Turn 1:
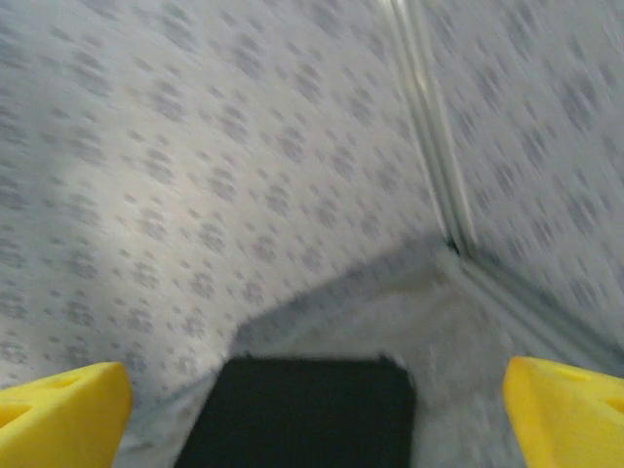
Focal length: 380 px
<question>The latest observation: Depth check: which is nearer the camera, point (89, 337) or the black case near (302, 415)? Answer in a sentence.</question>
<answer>Between point (89, 337) and the black case near (302, 415), the one that comes first in depth is the black case near (302, 415).</answer>
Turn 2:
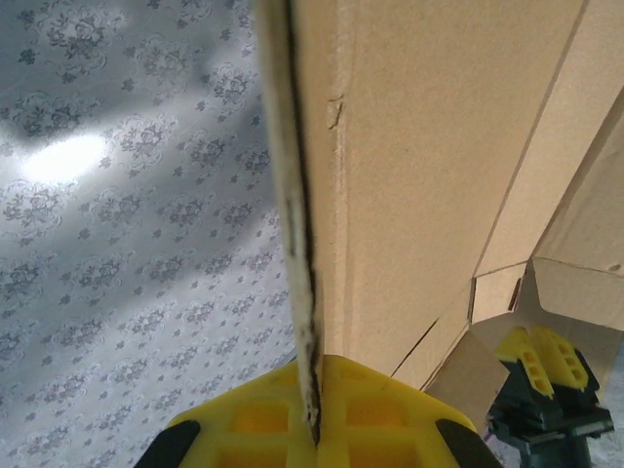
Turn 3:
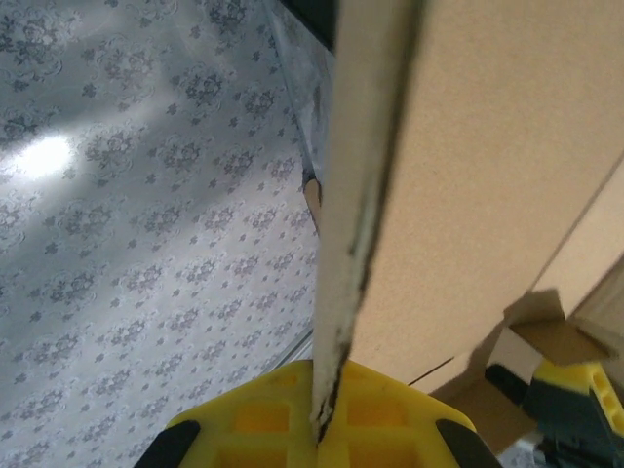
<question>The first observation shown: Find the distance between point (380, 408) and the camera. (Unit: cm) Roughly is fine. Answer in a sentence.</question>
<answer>Seen from the camera, point (380, 408) lies at a depth of 44 centimeters.</answer>
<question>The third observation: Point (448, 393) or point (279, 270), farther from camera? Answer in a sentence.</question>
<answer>Comparing how far point (448, 393) and point (279, 270) are from the camera, the farther is point (279, 270).</answer>
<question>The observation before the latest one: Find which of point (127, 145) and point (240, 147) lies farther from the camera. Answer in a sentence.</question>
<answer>Comparing how far point (127, 145) and point (240, 147) are from the camera, the farther is point (240, 147).</answer>
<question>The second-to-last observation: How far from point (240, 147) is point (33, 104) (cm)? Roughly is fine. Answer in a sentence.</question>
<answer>Measured in 3D, the distance from point (33, 104) to point (240, 147) is 24 centimeters.</answer>
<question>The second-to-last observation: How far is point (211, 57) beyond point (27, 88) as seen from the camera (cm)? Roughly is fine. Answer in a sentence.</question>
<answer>The depth of point (211, 57) exceeds that of point (27, 88) by 10 centimeters.</answer>
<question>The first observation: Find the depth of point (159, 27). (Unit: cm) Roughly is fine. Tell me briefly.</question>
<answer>From the lens, point (159, 27) is about 44 centimeters away.</answer>
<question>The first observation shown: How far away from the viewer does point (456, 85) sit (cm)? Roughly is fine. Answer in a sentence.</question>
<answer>Relative to the camera, point (456, 85) sits at a depth of 49 centimeters.</answer>
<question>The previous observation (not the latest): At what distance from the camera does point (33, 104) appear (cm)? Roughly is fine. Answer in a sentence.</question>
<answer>Relative to the camera, point (33, 104) sits at a depth of 35 centimeters.</answer>
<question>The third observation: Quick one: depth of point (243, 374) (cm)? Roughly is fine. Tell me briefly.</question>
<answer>Looking through the camera, point (243, 374) is about 78 centimeters away.</answer>
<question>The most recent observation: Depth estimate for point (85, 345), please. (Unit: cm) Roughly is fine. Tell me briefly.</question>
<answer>The depth at point (85, 345) is 49 centimeters.</answer>
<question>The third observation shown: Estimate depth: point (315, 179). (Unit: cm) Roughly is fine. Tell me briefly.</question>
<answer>Along the camera's viewing axis, point (315, 179) is 62 centimeters out.</answer>
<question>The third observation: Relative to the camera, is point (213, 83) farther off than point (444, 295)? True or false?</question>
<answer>true</answer>
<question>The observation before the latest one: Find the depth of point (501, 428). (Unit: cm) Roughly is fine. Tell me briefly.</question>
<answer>Measured from the camera, point (501, 428) is 34 centimeters away.</answer>
